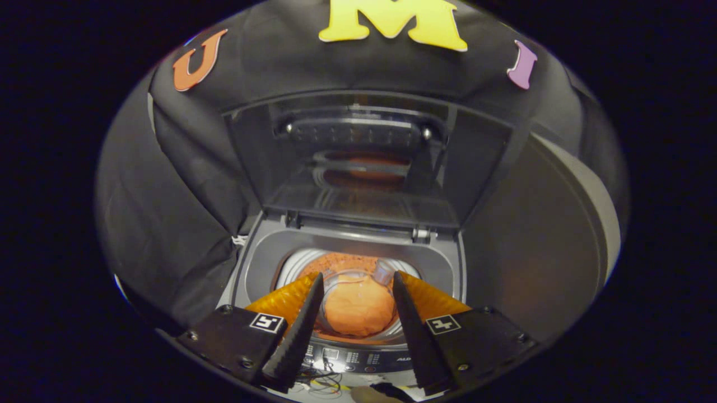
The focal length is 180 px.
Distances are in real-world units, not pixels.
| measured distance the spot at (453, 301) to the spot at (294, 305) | 9.9 cm. |
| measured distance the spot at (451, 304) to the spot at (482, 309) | 2.2 cm. |
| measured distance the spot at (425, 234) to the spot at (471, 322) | 20.8 cm. |
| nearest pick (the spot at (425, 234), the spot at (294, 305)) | The spot at (294, 305). |
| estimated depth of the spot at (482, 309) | 6.5 cm. |
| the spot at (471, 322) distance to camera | 5.5 cm. |
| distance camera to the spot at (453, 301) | 8.6 cm. |
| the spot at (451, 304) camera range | 8.3 cm. |
